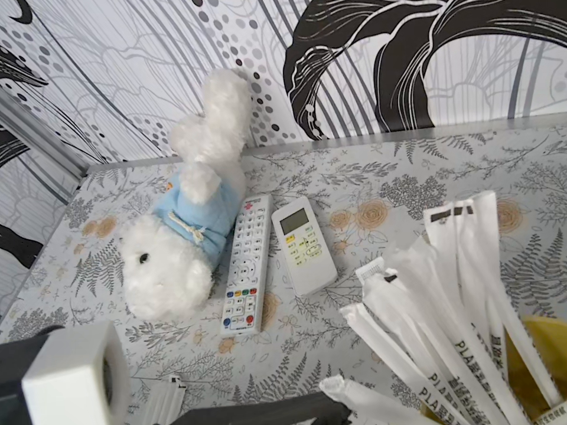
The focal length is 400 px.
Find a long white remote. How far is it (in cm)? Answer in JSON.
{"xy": [253, 221], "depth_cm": 52.0}
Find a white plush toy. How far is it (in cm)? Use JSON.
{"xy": [174, 241], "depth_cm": 45.8}
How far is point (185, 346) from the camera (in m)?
0.489
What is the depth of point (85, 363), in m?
0.120
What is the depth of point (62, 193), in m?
0.810
